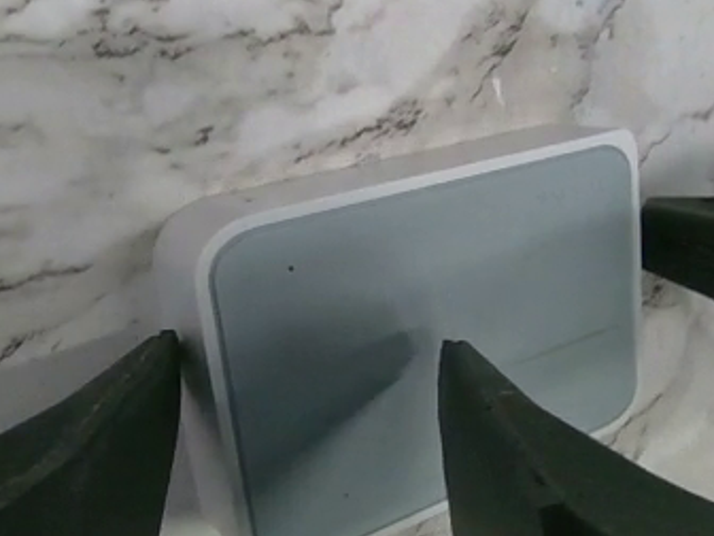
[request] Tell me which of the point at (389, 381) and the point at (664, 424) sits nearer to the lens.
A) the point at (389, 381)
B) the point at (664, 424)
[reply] A) the point at (389, 381)
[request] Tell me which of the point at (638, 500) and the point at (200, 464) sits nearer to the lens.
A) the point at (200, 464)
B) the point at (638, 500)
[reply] B) the point at (638, 500)
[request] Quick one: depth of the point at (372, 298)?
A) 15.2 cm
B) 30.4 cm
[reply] A) 15.2 cm
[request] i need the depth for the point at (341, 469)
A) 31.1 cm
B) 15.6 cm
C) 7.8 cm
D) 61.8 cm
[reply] B) 15.6 cm
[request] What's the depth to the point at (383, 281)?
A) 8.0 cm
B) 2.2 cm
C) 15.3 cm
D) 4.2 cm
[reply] C) 15.3 cm
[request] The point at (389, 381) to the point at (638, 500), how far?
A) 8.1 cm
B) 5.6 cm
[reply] A) 8.1 cm
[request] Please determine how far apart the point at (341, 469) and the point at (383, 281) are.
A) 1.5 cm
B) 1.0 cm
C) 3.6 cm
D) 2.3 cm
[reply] C) 3.6 cm
